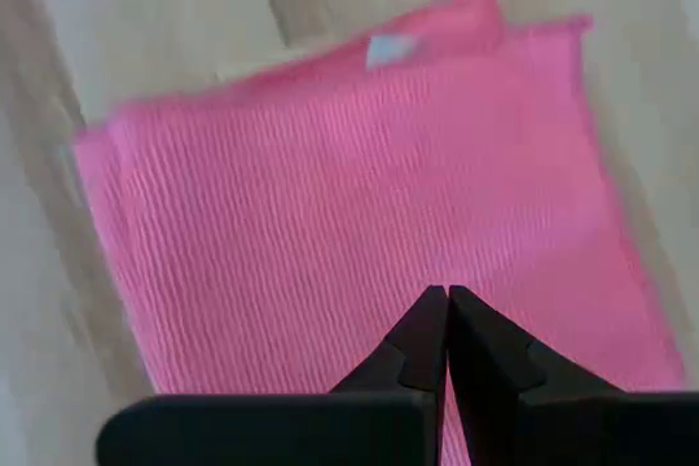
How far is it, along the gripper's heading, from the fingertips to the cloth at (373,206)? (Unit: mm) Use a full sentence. Moving straight along its axis, the tool tip reaches the level of the cloth at (373,206) after 51 mm.
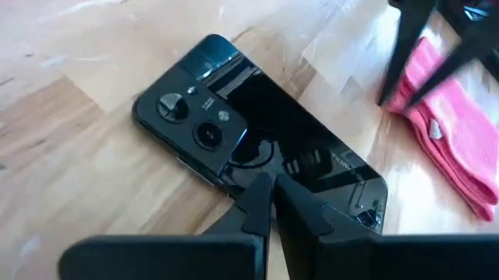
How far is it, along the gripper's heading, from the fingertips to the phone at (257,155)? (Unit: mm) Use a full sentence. Moving straight along its axis, the tool tip reaches the level of the phone at (257,155) after 17 mm.
